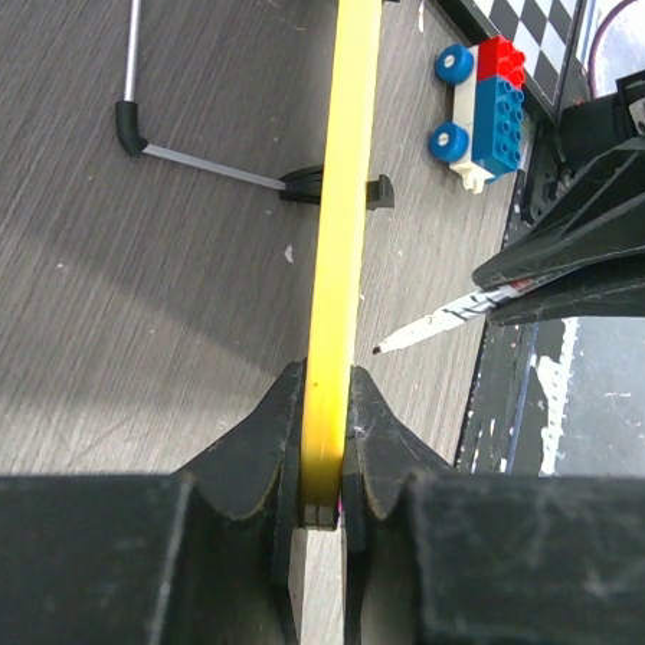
1. On a mirror-reversed display of this view, which side of the marker at (472, 305) would the thin silver rod at (154, 151) show up on, left or right?
right
2. To make the thin silver rod at (154, 151)'s bounding box enclose the marker at (472, 305) as well, do you extend it on the right or left side?
right
